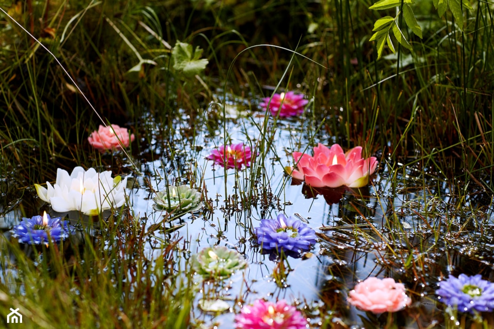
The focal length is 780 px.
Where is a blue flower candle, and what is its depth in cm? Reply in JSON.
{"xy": [42, 230], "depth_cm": 111.2}
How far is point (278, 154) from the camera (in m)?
1.414
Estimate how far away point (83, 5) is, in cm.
161.5
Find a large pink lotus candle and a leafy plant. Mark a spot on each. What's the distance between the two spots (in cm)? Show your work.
Large pink lotus candle: at (333, 167), depth ≈ 125.1 cm
Leafy plant: at (187, 59), depth ≈ 147.4 cm
Gap across the image ≈ 32.3 cm
Depth gap = 147.4 - 125.1 = 22.3 cm
Total distance = √(gap across the image² + depth gap²) = √(32.3² + 22.3²) = 39.3 cm
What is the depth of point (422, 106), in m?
1.456
